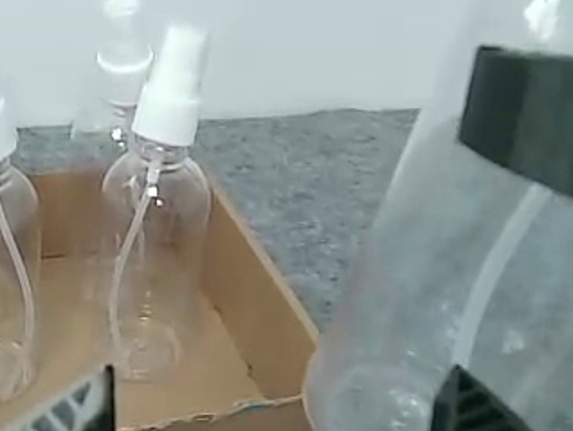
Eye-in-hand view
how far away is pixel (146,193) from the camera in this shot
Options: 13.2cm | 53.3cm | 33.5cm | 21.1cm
33.5cm

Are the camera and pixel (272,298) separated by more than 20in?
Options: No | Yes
No

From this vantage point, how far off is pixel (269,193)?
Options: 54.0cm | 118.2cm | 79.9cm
54.0cm

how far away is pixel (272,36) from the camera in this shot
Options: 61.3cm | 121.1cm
61.3cm

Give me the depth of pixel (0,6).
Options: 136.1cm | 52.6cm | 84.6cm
52.6cm

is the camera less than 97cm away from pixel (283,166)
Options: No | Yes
Yes

